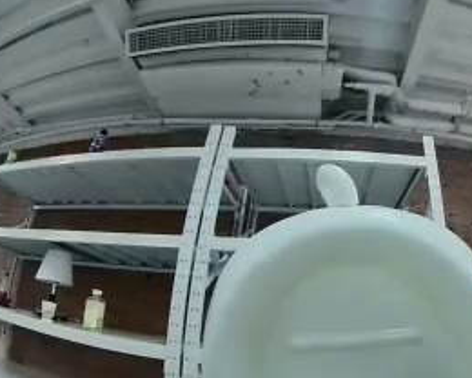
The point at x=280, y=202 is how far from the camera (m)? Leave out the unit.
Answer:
1.63
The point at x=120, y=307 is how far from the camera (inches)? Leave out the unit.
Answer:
67
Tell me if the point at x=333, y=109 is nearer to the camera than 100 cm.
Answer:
No.
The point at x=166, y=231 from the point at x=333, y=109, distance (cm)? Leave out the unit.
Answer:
137
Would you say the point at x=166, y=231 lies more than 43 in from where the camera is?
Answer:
Yes.
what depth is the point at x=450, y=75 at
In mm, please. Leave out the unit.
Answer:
1503
